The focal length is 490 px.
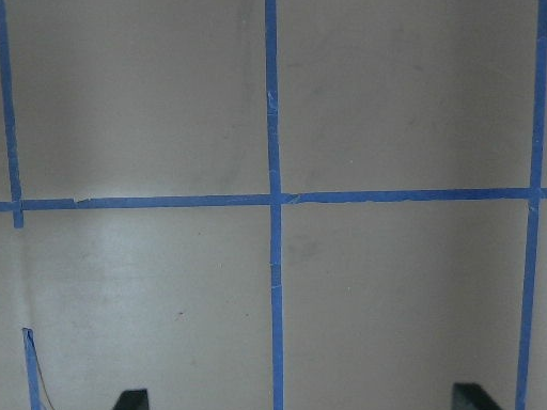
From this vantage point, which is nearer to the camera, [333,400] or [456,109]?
[456,109]

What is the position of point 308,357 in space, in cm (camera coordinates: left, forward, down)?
(-3.4, 48.2, 14.9)

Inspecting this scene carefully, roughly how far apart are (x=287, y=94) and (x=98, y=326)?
0.288 m

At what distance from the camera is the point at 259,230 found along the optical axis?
46.6 cm

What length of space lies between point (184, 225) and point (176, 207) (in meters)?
0.019

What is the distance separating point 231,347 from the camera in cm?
48.2

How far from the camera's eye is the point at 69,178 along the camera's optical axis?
0.461 metres

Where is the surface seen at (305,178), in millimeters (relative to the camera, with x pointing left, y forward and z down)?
(-29, 459, -24)

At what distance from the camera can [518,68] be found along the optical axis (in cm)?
44.4

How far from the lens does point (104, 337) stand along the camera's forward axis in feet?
1.580

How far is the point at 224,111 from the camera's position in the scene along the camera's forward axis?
45.2 cm

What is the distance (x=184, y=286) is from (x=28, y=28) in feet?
0.904

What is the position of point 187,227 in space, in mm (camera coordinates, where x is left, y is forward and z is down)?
(82, 466, 22)

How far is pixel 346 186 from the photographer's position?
0.460m

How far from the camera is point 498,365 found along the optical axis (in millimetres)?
481

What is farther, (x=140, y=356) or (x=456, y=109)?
(x=140, y=356)

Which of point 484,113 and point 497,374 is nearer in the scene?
point 484,113

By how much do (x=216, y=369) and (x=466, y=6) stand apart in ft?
1.338

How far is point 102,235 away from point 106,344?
4.32 inches

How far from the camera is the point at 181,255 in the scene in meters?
0.470

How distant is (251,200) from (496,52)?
254 mm
